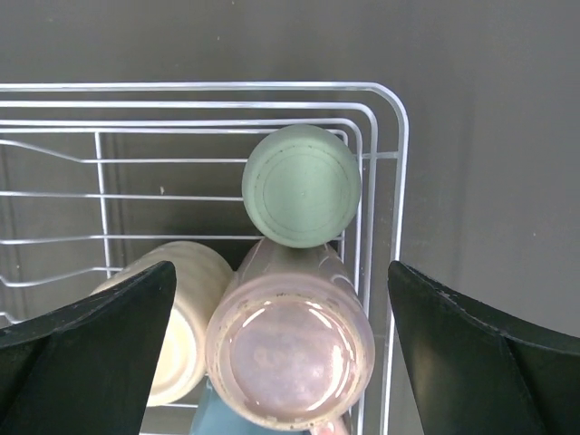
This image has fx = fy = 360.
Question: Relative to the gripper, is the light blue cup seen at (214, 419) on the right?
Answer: No.

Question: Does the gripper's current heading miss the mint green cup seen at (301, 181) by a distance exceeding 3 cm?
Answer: No.

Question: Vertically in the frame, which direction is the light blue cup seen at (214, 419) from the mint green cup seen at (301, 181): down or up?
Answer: Down.

